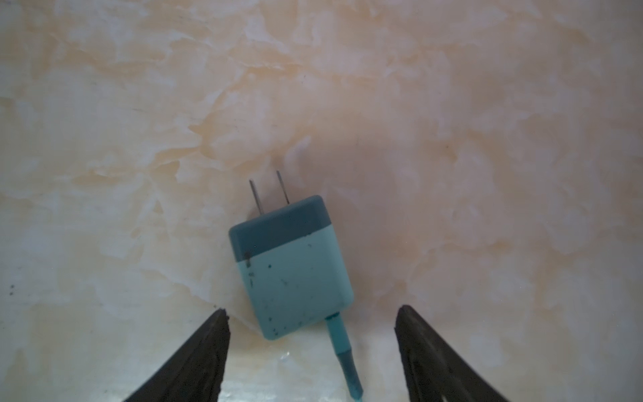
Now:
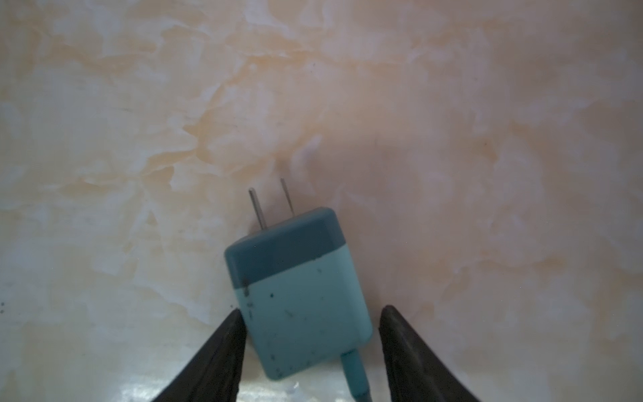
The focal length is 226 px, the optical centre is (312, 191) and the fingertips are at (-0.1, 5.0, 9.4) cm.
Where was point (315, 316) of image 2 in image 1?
[306, 283]
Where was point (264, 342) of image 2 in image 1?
[262, 306]
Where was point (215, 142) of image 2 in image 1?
[217, 140]
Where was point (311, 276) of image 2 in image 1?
[303, 250]
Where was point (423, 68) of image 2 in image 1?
[396, 83]
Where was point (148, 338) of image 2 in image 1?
[153, 316]
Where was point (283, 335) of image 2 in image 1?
[279, 300]
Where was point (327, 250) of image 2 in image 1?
[316, 228]
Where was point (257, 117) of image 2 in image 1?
[255, 120]
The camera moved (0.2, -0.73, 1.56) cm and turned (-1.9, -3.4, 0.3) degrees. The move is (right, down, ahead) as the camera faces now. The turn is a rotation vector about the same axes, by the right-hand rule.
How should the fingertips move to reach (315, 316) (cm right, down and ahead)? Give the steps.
Same point in image 1: (306, 283)
Lens distortion: small
With the camera's turn undone = (306, 283) rotated by (1.9, 3.4, -0.3) degrees = (320, 274)
Shift in y = 274 - 316 = -42 px
Pixels from centre = 274 - 191 = 83 px
Depth = (focal length * move down - pixels from centre * move ahead) / shift = (226 * (-0.73) - 83 * 1.56) / (-42) = (-164.98 - 129.48) / (-42) = -294.46 / (-42) = 7.0 cm
Right of the camera: about 0.1 cm
Down from the camera: about 3.6 cm
From the fingertips = (right, down, depth) - fingertips = (0.1, 3.6, 7.0) - (-0.1, 5.0, 9.4) = (0.2, -1.4, -2.4) cm
Between the fingers? no
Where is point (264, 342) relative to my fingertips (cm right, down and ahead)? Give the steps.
Same point in image 1: (262, 306)
Lens distortion: small
With the camera's turn undone = (262, 306) rotated by (1.9, 3.4, -0.3) degrees = (277, 296)
Shift in y = 296 - 342 = -46 px
Pixels from centre = 296 - 191 = 105 px
Depth = (focal length * move down - pixels from centre * move ahead) / shift = (226 * (-0.73) - 105 * 1.56) / (-46) = (-164.98 - 163.8) / (-46) = -328.78 / (-46) = 7.1 cm
Right of the camera: about -1.5 cm
Down from the camera: about 4.5 cm
From the fingertips = (right, down, depth) - fingertips = (-1.5, 4.5, 7.1) - (-0.1, 5.0, 9.4) = (-1.4, -0.5, -2.3) cm
Between the fingers? maybe
